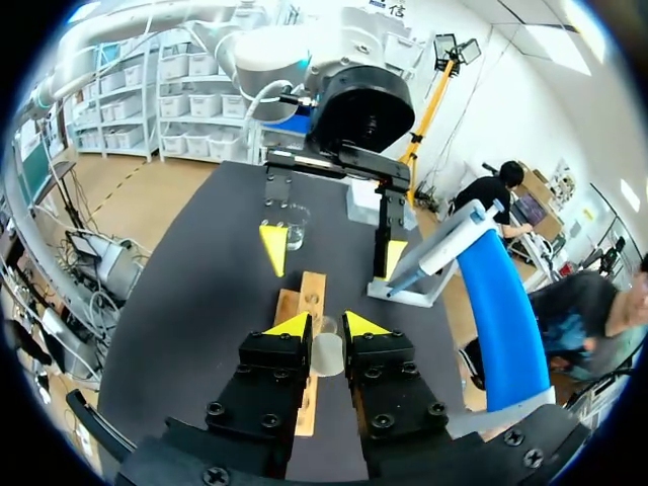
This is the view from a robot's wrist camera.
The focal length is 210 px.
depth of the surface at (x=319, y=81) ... 18.9 centimeters
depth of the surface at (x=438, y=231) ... 30.9 centimeters
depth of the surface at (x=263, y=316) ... 34.5 centimeters
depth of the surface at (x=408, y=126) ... 14.0 centimeters
